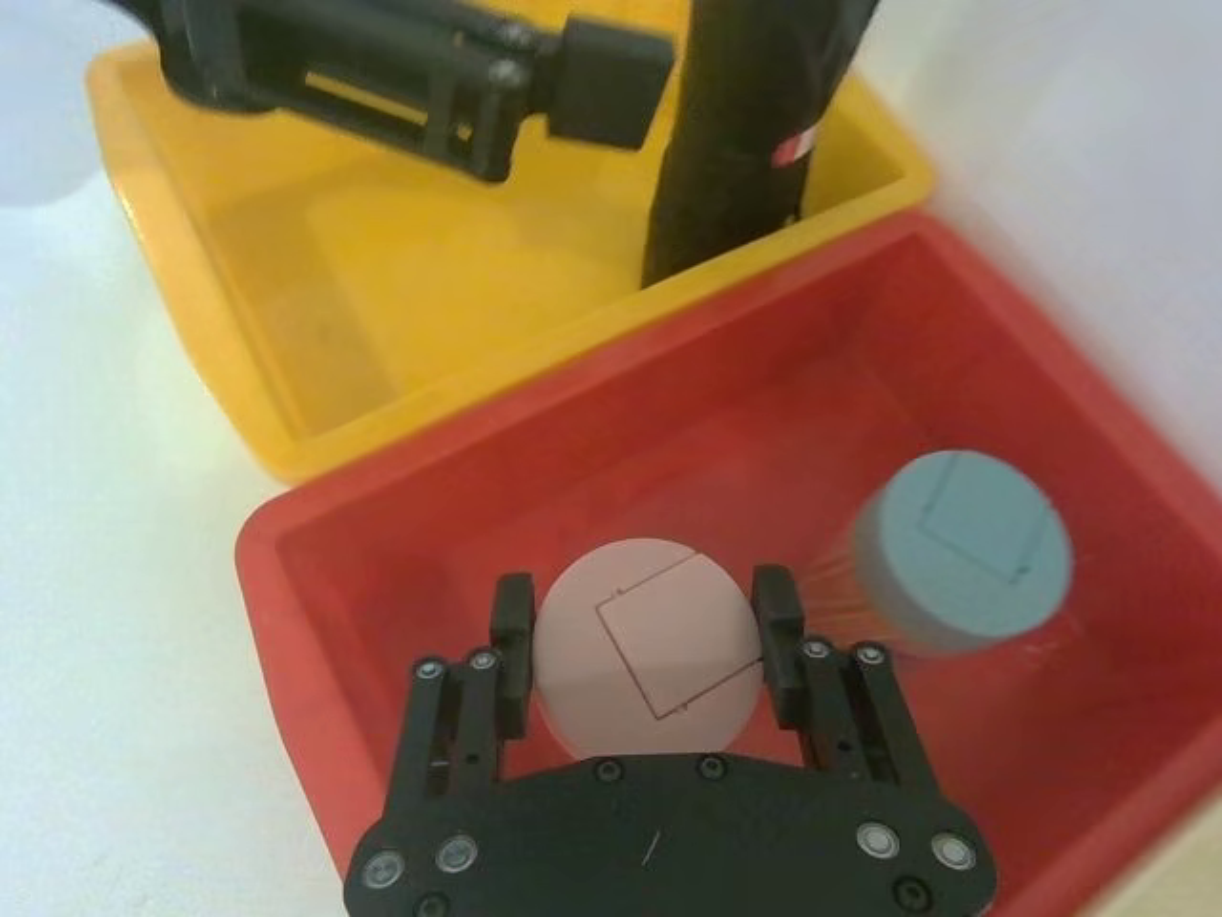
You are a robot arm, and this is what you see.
How far are the pink roll seen at (x=640, y=652) and the grey-blue roll seen at (x=959, y=545) from each other, in mm? Just the number.
85
What would you say the width of the grey-blue roll seen at (x=959, y=545) is, in mm? Just the number.
48
